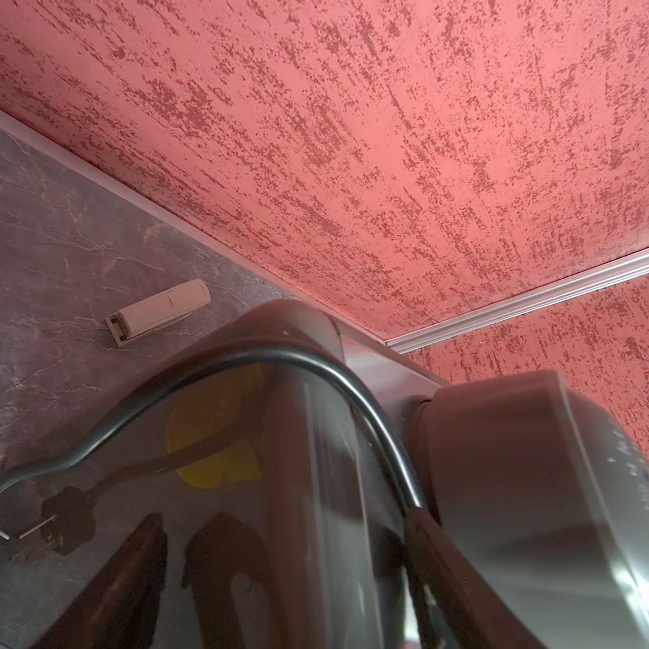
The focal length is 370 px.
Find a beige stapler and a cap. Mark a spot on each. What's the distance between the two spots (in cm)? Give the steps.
Beige stapler: pixel (159, 312), depth: about 35.0 cm
Cap: pixel (556, 507), depth: about 8.8 cm
Gap across the image: about 19.2 cm
Depth gap = 35.0 - 8.8 = 26.2 cm
Distance = sqrt(gap across the image^2 + depth gap^2) = sqrt(19.2^2 + 26.2^2) = 32.5 cm
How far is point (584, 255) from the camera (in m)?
0.68
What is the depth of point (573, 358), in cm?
74.3
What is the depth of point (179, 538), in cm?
9.9
